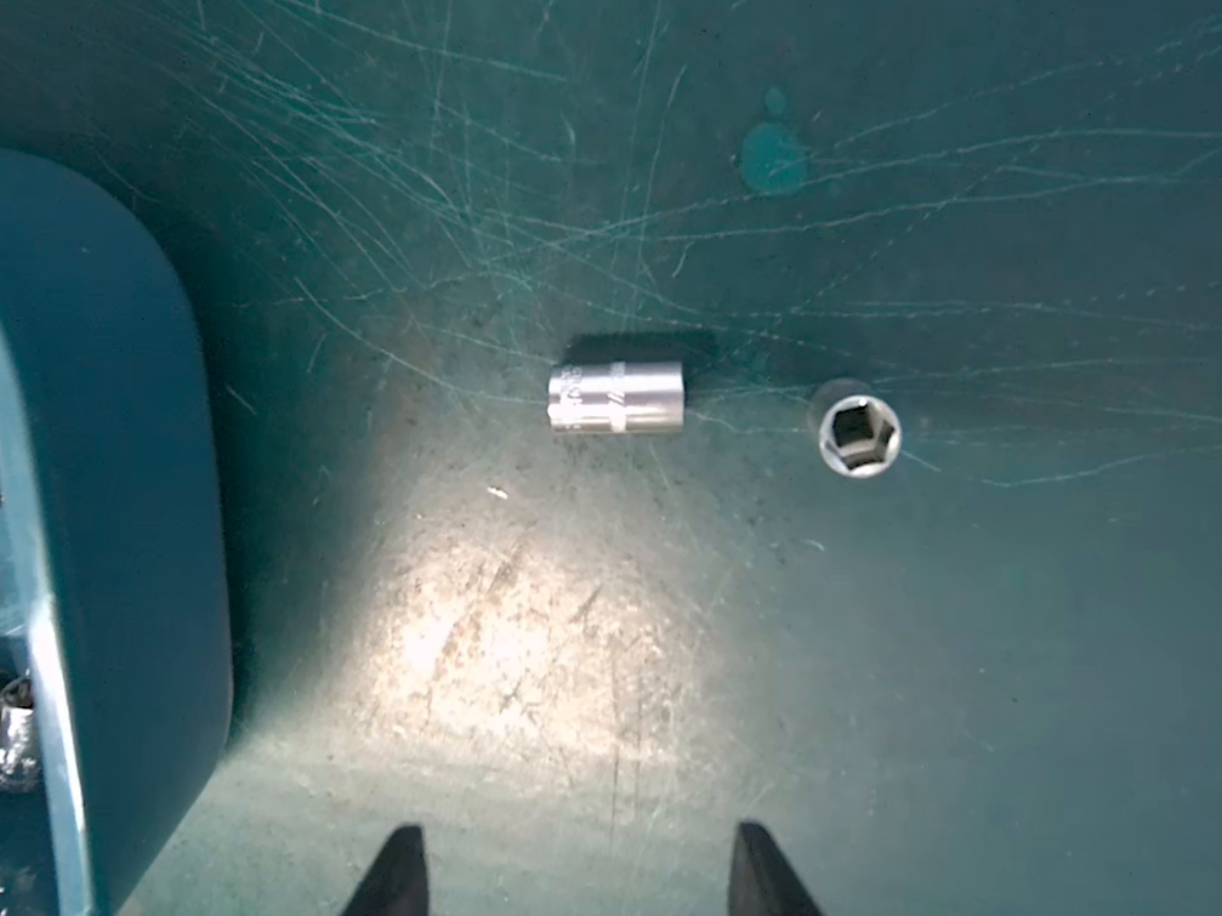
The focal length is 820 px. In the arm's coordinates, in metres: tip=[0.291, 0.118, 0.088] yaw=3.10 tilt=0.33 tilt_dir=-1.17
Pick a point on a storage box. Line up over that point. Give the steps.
Storage box: at (151, 491)
Spot straight below the gripper: (635, 634)
Offset right in the image ≈ -0.083 m
Offset up in the image ≈ 0.035 m
Image right, in the arm's axes = (cos(yaw), sin(yaw)) = (cos(3.10), sin(3.10)) = (-0.999, 0.042)
Image up, in the arm's axes = (-sin(yaw), cos(yaw)) = (-0.042, -0.999)
Move = offset right × image right + offset up × image up = -0.083 × (-0.999, 0.042) + 0.035 × (-0.042, -0.999) = (0.081, -0.038) m
New position = tip + move = (0.291, 0.118) + (0.081, -0.038) = (0.372, 0.080) m
Distance to move = √(0.081² + (-0.038)²) = 0.089 m
Lined up before moving (within 0.02 m)? 0.089 ≥ 0.02, so no
